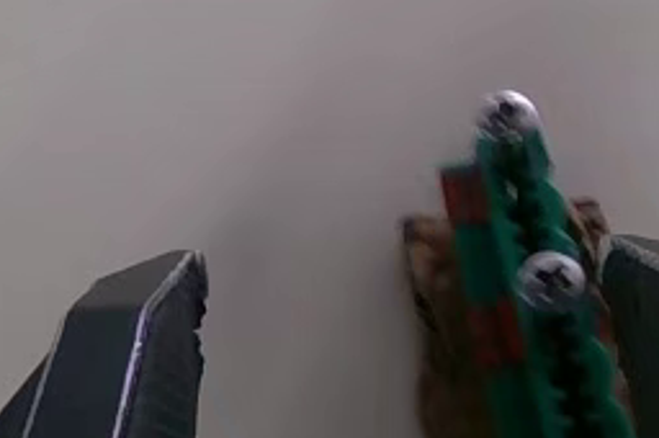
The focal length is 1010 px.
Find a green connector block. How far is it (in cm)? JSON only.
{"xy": [562, 423], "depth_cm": 10.2}
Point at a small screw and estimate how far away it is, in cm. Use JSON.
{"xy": [552, 276], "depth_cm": 11.0}
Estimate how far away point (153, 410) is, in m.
0.07
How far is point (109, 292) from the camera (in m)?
0.09
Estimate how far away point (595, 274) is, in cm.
11.9
